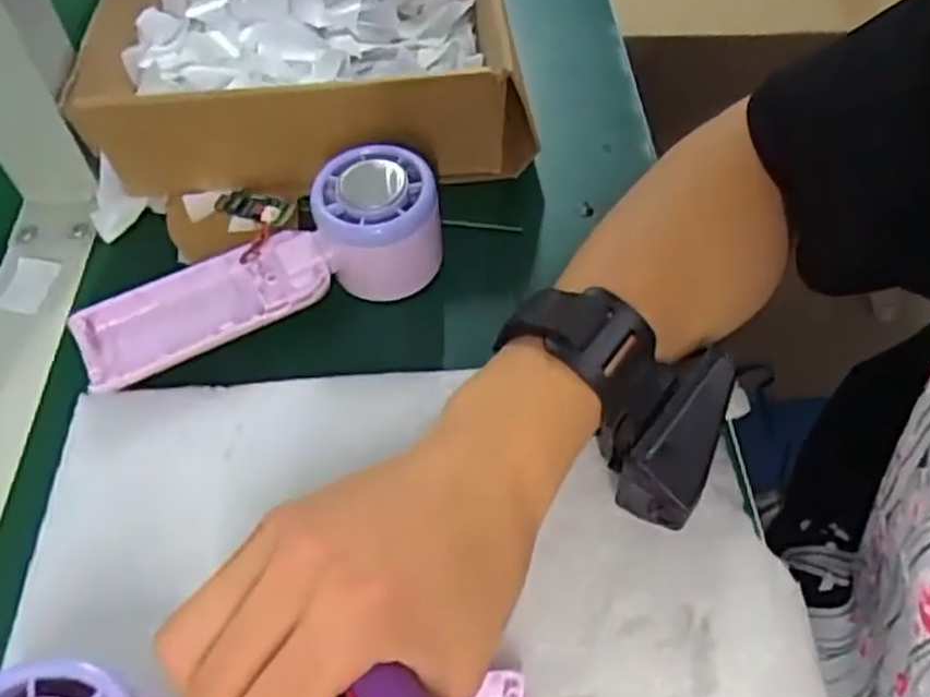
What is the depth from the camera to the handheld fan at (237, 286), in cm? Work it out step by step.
Opposite edges: (68, 323), (440, 204)
Physical size parallel to the image plane ≈ 17.7 cm
Size in the image = sqrt((440 - 68)^2 + (323 - 204)^2) = 391 px
Focal length ≈ 800 px
Distance from the camera = focal length * physical size / size in the image = 800 * 17.7 / 391 = 36.2 cm
